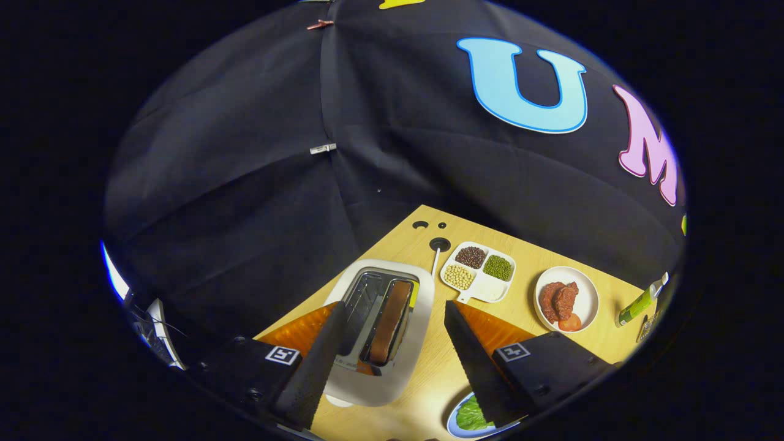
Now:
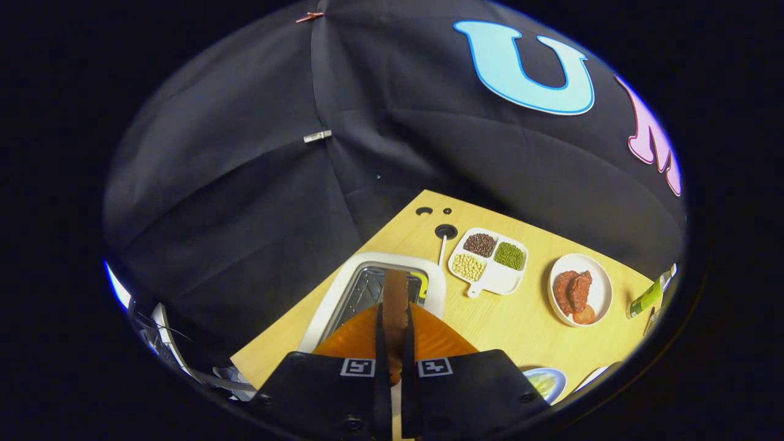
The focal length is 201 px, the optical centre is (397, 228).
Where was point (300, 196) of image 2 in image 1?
[303, 206]
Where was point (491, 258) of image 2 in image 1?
[480, 270]
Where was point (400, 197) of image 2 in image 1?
[399, 211]
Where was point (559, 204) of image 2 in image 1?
[549, 220]
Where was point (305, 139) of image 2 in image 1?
[311, 151]
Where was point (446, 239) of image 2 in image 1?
[439, 251]
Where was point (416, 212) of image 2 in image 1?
[413, 225]
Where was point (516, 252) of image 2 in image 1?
[505, 264]
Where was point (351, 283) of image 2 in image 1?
[352, 286]
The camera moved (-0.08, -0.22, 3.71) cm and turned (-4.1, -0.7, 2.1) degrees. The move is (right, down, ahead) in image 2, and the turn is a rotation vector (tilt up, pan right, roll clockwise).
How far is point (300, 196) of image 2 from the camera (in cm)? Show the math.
Same point in image 1: (303, 206)
Lens distortion: too large to triangulate
Depth by eye ≈ 61.4 cm
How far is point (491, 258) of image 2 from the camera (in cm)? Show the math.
Same point in image 1: (480, 270)
Lens distortion: too large to triangulate
Depth by eye ≈ 37.5 cm
